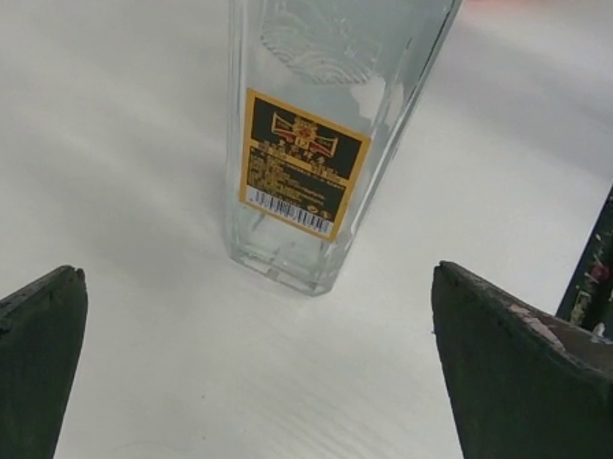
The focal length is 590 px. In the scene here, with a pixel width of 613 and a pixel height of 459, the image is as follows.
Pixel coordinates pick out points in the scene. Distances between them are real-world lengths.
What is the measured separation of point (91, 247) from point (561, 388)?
260 millimetres

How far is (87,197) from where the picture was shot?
31.6 centimetres

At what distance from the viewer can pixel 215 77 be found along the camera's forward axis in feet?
1.224

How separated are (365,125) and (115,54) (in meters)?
0.245

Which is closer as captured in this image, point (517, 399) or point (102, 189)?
point (517, 399)

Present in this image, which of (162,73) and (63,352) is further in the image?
(162,73)

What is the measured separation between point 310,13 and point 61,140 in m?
0.224

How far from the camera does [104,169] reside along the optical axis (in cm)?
32.7

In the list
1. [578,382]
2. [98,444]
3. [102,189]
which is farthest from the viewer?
[102,189]

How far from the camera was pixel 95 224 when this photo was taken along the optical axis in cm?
30.9

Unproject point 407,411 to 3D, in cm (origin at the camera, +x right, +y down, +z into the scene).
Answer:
(4.7, 8.5, 28.5)

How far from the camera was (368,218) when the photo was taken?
1.102 feet

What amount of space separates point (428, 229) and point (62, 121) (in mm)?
222

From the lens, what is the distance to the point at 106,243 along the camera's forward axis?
11.97 inches

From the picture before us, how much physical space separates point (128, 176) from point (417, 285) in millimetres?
170

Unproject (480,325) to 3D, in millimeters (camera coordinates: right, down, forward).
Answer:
(33, 19, 118)

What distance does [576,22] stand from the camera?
45.1 cm

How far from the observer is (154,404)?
268 mm

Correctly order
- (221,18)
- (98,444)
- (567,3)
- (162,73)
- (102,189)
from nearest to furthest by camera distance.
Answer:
(98,444), (102,189), (162,73), (221,18), (567,3)

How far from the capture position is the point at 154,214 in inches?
12.49

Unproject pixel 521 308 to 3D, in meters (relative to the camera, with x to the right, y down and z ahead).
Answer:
(0.040, 0.015, 0.113)

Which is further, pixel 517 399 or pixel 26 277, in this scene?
pixel 26 277

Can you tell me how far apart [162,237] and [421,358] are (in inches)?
5.74
